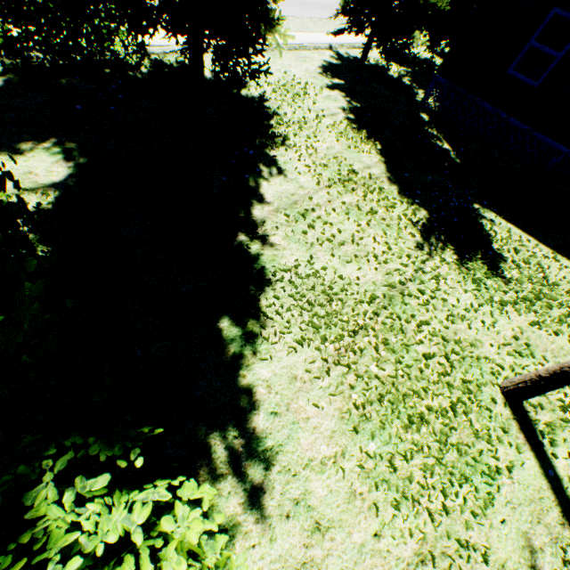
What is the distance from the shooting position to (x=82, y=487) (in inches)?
45.1

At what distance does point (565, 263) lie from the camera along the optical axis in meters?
6.98

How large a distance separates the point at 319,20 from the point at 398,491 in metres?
20.2

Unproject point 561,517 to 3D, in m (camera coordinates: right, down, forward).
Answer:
(3.43, 2.89, 3.53)

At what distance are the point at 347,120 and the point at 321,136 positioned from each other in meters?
1.75

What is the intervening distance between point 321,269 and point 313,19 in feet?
55.4

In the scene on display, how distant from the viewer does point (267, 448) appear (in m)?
3.19

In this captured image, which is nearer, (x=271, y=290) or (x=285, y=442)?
(x=285, y=442)

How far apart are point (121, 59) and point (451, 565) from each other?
35.2ft

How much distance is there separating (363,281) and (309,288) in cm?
109

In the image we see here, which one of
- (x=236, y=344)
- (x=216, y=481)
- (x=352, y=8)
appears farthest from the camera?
(x=352, y=8)

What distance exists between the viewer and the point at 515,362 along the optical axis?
474 cm

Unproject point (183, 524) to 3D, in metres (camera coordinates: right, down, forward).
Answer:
(-0.43, 1.01, 1.20)

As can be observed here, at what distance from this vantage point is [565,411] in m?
4.43

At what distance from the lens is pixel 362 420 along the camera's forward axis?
3.62 metres

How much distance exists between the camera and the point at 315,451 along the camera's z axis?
10.8 ft

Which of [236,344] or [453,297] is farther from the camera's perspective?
[453,297]

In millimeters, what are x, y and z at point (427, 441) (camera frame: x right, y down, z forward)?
(1832, 2016, 3676)

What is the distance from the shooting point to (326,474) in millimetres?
3188

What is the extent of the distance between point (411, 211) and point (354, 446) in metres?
5.39

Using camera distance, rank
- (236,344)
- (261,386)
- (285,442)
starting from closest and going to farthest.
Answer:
(285,442)
(261,386)
(236,344)

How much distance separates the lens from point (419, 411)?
12.5ft

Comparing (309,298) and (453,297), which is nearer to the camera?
(309,298)
